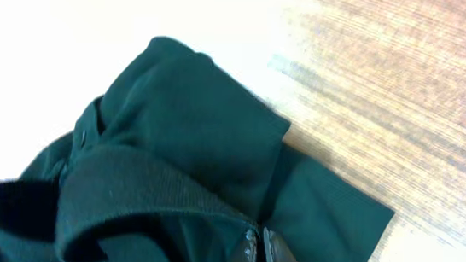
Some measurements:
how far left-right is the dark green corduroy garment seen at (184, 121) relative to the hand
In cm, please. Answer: 4.8 cm left, more or less.
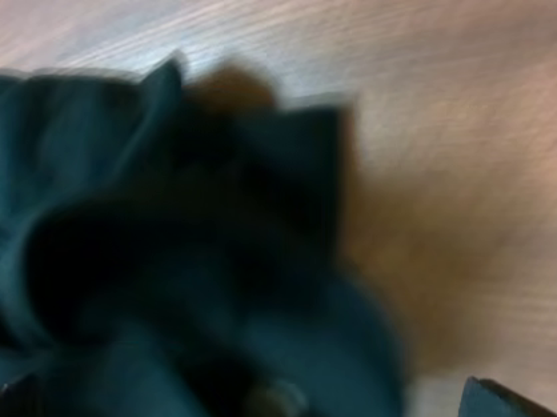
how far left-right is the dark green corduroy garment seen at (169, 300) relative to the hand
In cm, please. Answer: 3.0 cm left, more or less.
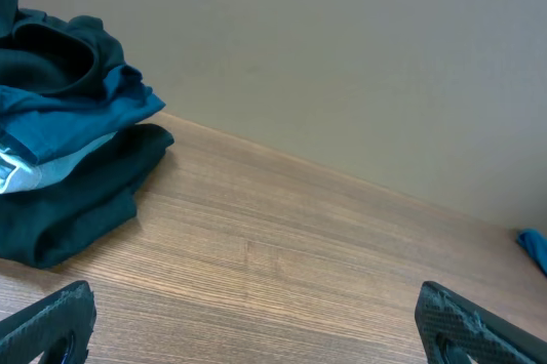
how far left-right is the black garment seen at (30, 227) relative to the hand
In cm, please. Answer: 16.8 cm left, more or less.
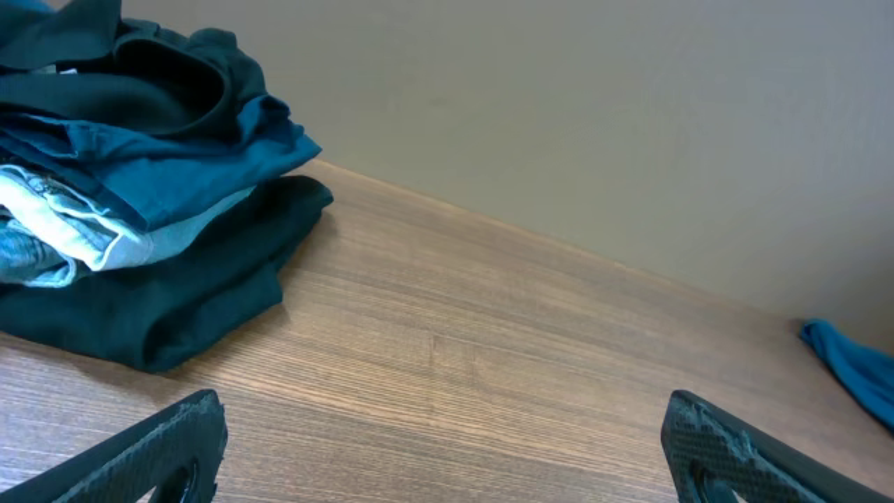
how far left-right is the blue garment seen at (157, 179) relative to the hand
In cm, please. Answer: 16.8 cm left, more or less.
